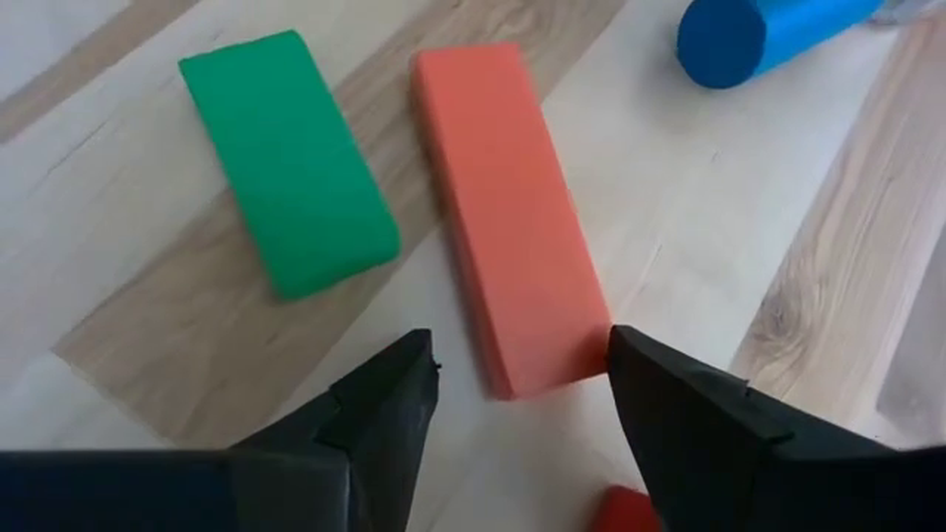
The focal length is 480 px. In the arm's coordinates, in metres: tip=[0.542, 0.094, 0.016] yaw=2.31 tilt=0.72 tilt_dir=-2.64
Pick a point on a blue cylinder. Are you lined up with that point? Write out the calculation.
Blue cylinder: pixel (776, 36)
Spot straight below the gripper: (527, 349)
Offset right in the picture ≈ 0.070 m
Offset up in the picture ≈ 0.087 m
Picture right, in the arm's axes = (cos(yaw), sin(yaw)) = (cos(2.31), sin(2.31)) = (-0.674, 0.739)
Picture up, in the arm's axes = (-sin(yaw), cos(yaw)) = (-0.739, -0.674)
Move = offset right · picture right + offset up · picture up = 0.070 · (-0.674, 0.739) + 0.087 · (-0.739, -0.674) = (-0.111, -0.007) m
Goal = tip + move = (0.542, 0.094) + (-0.111, -0.007) = (0.431, 0.087) m
Distance to move = √((-0.111)² + (-0.007)²) = 0.111 m
Lined up (within 0.02 m)? 0.111 ≥ 0.02, so no
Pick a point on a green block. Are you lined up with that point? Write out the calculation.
Green block: pixel (288, 163)
Spot straight below the gripper: (527, 349)
Offset right in the picture ≈ -0.056 m
Offset up in the picture ≈ 0.039 m
Picture right, in the arm's axes = (cos(yaw), sin(yaw)) = (cos(2.31), sin(2.31)) = (-0.674, 0.739)
Picture up, in the arm's axes = (-sin(yaw), cos(yaw)) = (-0.739, -0.674)
Move = offset right · picture right + offset up · picture up = -0.056 · (-0.674, 0.739) + 0.039 · (-0.739, -0.674) = (0.009, -0.068) m
Goal = tip + move = (0.542, 0.094) + (0.009, -0.068) = (0.551, 0.026) m
Distance to move = √(0.009² + (-0.068)²) = 0.069 m
Lined up (within 0.02 m)? 0.069 ≥ 0.02, so no
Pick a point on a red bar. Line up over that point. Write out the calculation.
Red bar: pixel (509, 222)
Spot straight below the gripper: (527, 349)
Offset right in the picture ≈ -0.005 m
Offset up in the picture ≈ 0.029 m
Picture right, in the arm's axes = (cos(yaw), sin(yaw)) = (cos(2.31), sin(2.31)) = (-0.674, 0.739)
Picture up, in the arm's axes = (-sin(yaw), cos(yaw)) = (-0.739, -0.674)
Move = offset right · picture right + offset up · picture up = -0.005 · (-0.674, 0.739) + 0.029 · (-0.739, -0.674) = (-0.018, -0.023) m
Goal = tip + move = (0.542, 0.094) + (-0.018, -0.023) = (0.524, 0.071) m
Distance to move = √((-0.018)² + (-0.023)²) = 0.029 m
Lined up before moving (within 0.02 m)? 0.029 ≥ 0.02, so no
